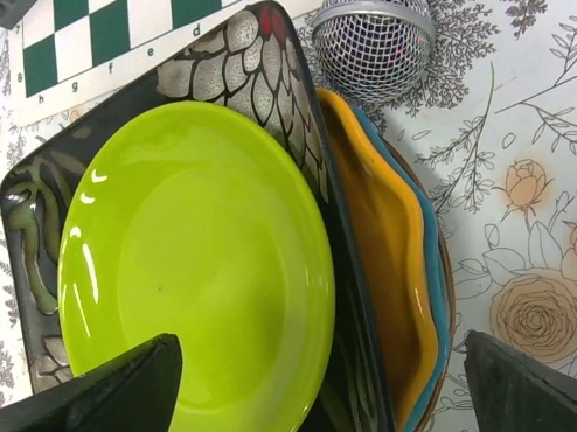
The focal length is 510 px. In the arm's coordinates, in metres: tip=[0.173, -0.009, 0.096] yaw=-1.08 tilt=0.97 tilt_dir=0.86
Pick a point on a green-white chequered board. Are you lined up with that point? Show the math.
Green-white chequered board: pixel (88, 41)
Spot straight below the gripper: (350, 339)
Gap right in the picture ~ -0.227 m
Gap up in the picture ~ 0.184 m
Picture right, in the arm's axes = (cos(yaw), sin(yaw)) = (cos(-1.08), sin(-1.08)) = (0.471, -0.882)
Picture up, in the arm's axes = (-sin(yaw), cos(yaw)) = (0.882, 0.471)
Move = gap right * picture right + gap up * picture up = -0.227 * (0.471, -0.882) + 0.184 * (0.882, 0.471) = (0.055, 0.287) m
Target = tip + move = (0.173, -0.009) + (0.055, 0.287) = (0.228, 0.278) m
Length of the move = sqrt(0.055**2 + 0.287**2) = 0.292 m
Lined up (within 0.02 m)? 0.292 >= 0.02, so no
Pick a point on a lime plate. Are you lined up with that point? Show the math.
Lime plate: pixel (194, 253)
Spot straight below the gripper: (350, 339)
Gap right in the picture ~ -0.071 m
Gap up in the picture ~ 0.031 m
Picture right, in the arm's axes = (cos(yaw), sin(yaw)) = (cos(-1.08), sin(-1.08)) = (0.471, -0.882)
Picture up, in the arm's axes = (-sin(yaw), cos(yaw)) = (0.882, 0.471)
Move = gap right * picture right + gap up * picture up = -0.071 * (0.471, -0.882) + 0.031 * (0.882, 0.471) = (-0.006, 0.077) m
Target = tip + move = (0.173, -0.009) + (-0.006, 0.077) = (0.167, 0.068) m
Length of the move = sqrt((-0.006)**2 + 0.077**2) = 0.077 m
Lined up (within 0.02 m)? 0.077 >= 0.02, so no
